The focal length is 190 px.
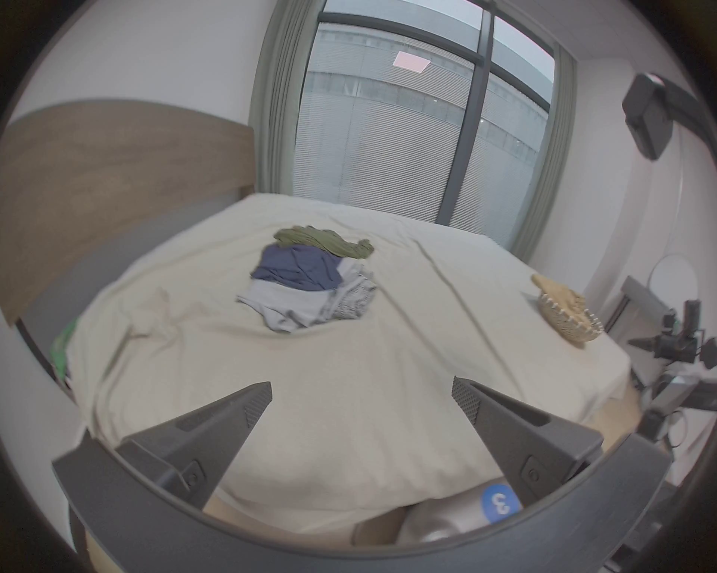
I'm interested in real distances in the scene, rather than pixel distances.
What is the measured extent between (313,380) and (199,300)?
0.267 meters

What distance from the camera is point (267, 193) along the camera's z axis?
4.043 feet

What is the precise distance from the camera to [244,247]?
0.535 meters

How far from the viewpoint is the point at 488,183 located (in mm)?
1471

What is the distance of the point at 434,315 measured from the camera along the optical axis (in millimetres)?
432

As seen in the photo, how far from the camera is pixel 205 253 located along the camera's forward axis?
461 millimetres

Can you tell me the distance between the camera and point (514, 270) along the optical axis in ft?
2.810

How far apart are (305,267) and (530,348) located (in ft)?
1.968

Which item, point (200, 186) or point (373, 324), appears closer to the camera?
point (373, 324)

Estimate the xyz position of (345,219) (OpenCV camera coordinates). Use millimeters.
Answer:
(-64, -347, 954)

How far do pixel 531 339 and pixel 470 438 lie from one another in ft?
1.235

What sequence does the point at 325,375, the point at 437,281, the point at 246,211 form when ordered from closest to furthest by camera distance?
the point at 325,375, the point at 437,281, the point at 246,211

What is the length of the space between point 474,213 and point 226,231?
1.975 m

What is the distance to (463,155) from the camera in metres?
1.347

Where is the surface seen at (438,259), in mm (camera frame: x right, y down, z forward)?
(318, -114, 731)

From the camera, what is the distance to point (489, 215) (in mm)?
1633

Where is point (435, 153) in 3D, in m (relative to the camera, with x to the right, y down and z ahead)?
(0.673, -1.175, 1.413)

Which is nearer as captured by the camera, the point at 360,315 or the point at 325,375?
the point at 325,375

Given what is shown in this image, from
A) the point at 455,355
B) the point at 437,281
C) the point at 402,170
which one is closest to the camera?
the point at 455,355

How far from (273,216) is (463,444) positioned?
3.198 feet

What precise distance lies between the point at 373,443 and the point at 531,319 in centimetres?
61.4

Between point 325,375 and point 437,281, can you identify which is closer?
point 325,375

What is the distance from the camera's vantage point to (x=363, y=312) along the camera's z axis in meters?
0.398
